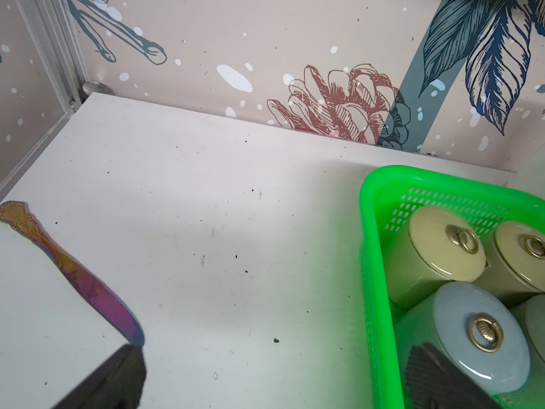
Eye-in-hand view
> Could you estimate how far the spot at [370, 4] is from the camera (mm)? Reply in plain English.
The estimated depth of the spot at [370, 4] from the camera is 394 millimetres.
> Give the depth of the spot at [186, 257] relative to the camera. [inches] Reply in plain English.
From the viewpoint of this photo, the spot at [186, 257] is 12.8 inches away.
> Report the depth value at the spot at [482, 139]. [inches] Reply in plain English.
The camera sees the spot at [482, 139] at a depth of 20.6 inches.
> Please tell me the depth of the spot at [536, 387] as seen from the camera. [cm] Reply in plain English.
The distance from the camera to the spot at [536, 387] is 23.3 centimetres.
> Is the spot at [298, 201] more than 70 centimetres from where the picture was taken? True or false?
False.
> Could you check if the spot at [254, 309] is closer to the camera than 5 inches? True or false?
False.
